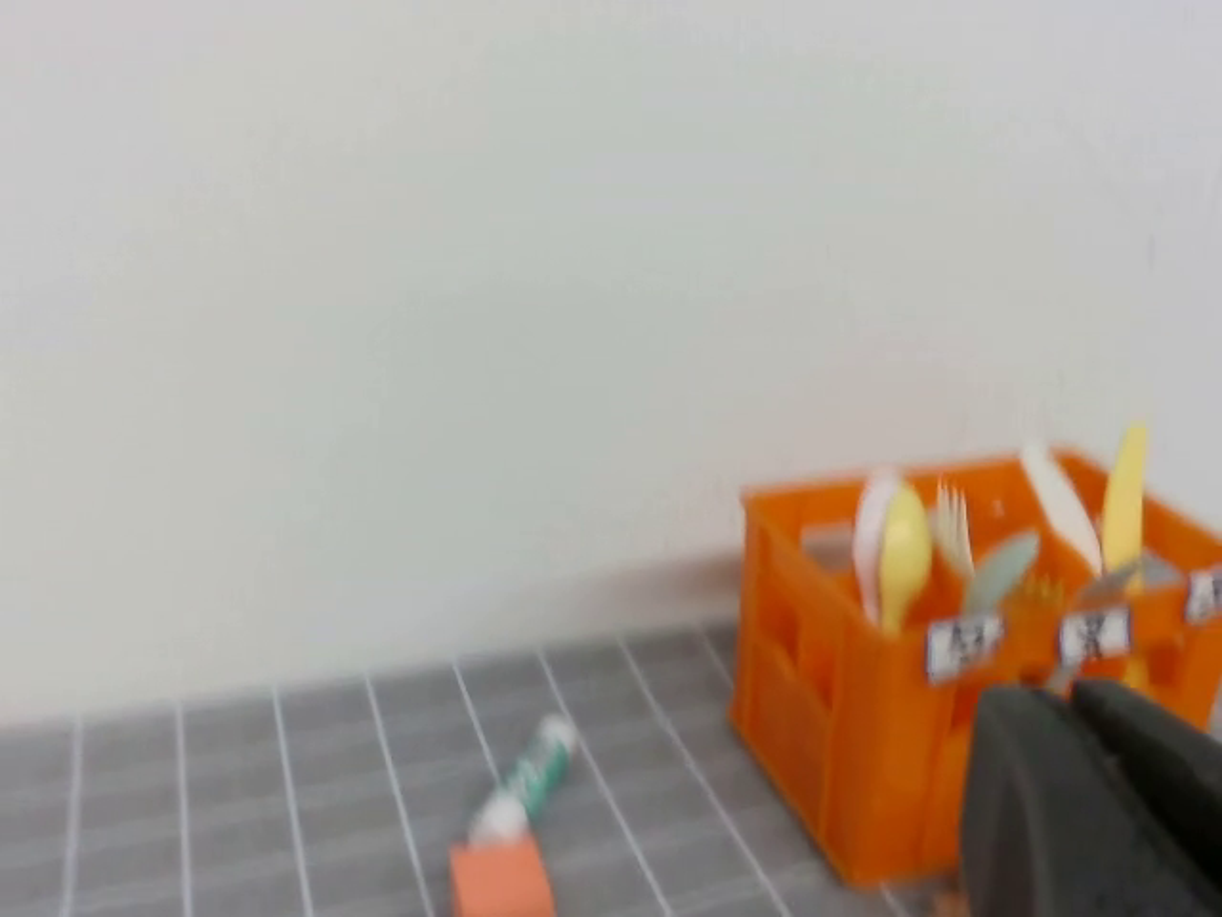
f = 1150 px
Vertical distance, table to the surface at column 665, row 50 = 0.33 m.
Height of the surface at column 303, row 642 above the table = 0.02 m.
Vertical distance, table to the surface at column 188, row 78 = 0.32 m.
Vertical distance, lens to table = 0.39 m.
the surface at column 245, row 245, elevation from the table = 0.25 m.
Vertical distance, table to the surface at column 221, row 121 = 0.31 m.
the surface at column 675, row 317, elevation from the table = 0.20 m.
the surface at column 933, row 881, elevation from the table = 0.00 m.
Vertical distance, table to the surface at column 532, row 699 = 0.00 m.
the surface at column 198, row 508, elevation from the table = 0.11 m.
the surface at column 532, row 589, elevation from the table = 0.04 m.
